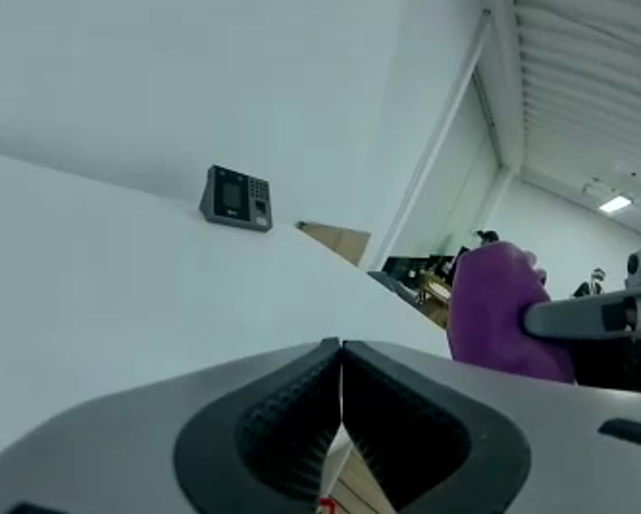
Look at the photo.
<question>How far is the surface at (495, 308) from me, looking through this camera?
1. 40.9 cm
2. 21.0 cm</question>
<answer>2</answer>
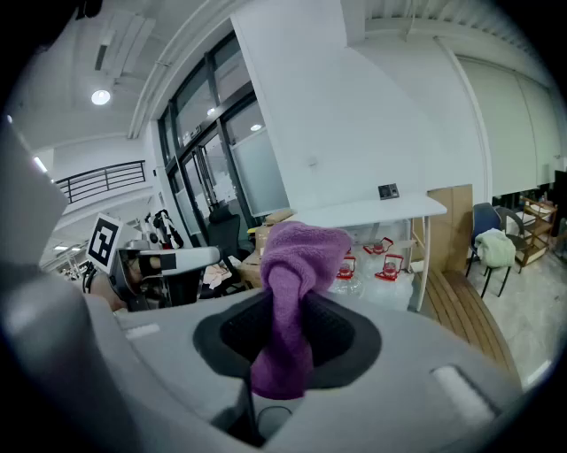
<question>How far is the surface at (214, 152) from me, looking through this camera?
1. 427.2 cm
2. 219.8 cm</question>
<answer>2</answer>
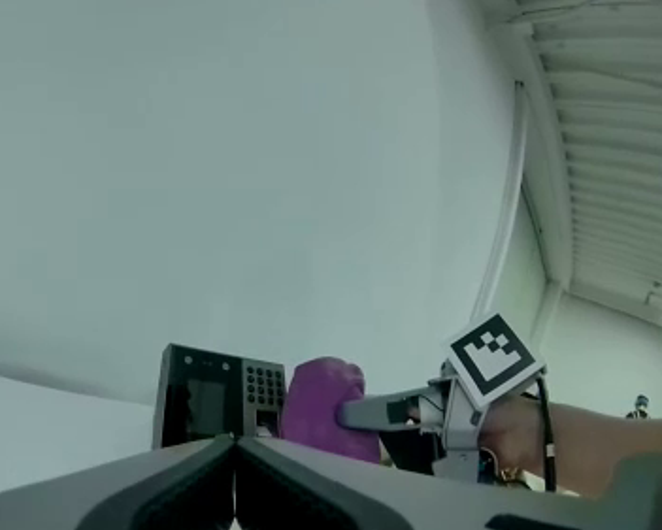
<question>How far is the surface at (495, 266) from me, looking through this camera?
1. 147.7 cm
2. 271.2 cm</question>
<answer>1</answer>
